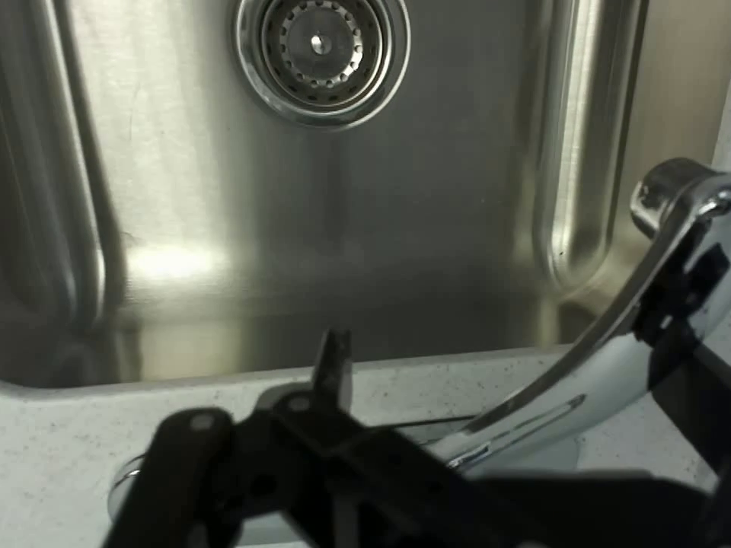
Say how far the surface at column 178, row 391 is from the surface at column 289, row 250.
(a) 51 mm
(b) 93 mm
(c) 29 mm
(d) 167 mm
d
Depth of the surface at column 289, row 250 from the viewer?
(a) 212 mm
(b) 425 mm
b
What's the extra depth of the surface at column 244, row 342 beyond the surface at column 178, row 391?
(a) 170 mm
(b) 38 mm
(c) 80 mm
(d) 359 mm
c
Does the surface at column 110, row 389 appear deeper in the image than the surface at column 440, row 61?
(a) No
(b) Yes
a
What distance is the surface at column 364, row 265 from the camera at?
(a) 435 mm
(b) 831 mm
a
What's the range from the camera to the surface at column 387, row 74?
(a) 80 mm
(b) 396 mm
(c) 233 mm
(d) 137 mm
b
